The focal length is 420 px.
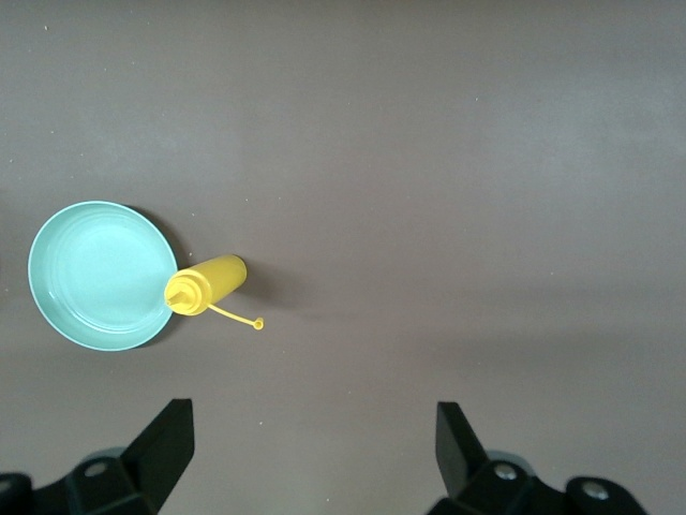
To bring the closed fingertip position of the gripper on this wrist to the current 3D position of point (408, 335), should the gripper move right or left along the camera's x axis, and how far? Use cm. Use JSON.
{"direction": "right", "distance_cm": 9.5}

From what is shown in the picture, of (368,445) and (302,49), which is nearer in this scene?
(302,49)

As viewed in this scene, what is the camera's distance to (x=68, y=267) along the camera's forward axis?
0.549 m

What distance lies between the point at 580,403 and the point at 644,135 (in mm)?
358

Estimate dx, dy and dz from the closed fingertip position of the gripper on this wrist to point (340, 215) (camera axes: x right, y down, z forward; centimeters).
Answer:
(0.4, -11.6, 37.1)

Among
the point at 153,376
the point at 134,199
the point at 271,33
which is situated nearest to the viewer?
the point at 271,33

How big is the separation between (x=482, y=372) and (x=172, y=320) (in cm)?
42.8

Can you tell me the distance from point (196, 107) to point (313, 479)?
53.1cm

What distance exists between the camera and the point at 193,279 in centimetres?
39.8

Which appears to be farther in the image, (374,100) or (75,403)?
(75,403)

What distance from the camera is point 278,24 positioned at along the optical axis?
1.655 feet

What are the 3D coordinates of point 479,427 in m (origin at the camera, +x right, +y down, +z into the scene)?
(0.185, 0.233, 0.571)

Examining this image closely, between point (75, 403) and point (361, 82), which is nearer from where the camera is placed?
point (361, 82)

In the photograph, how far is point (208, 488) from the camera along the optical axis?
0.601m

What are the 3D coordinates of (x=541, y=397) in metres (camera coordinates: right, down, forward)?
(0.267, 0.188, 0.561)

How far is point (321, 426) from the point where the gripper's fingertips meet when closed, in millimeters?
451

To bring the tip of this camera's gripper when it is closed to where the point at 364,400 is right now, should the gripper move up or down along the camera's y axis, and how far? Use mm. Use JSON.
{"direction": "down", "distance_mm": 135}

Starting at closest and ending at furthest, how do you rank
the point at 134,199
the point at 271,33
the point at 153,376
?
the point at 271,33 → the point at 134,199 → the point at 153,376

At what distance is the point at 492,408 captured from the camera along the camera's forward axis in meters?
0.566

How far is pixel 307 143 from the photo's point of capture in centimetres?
52.4

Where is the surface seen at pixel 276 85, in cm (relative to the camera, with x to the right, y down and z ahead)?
(-8.7, -21.7, 51.5)

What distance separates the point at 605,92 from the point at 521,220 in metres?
0.182

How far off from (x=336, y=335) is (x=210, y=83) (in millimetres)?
361

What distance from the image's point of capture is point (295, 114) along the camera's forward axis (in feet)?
1.703

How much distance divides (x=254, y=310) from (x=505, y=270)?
1.098 ft

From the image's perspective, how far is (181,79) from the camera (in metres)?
0.518

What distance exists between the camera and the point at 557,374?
0.556 metres
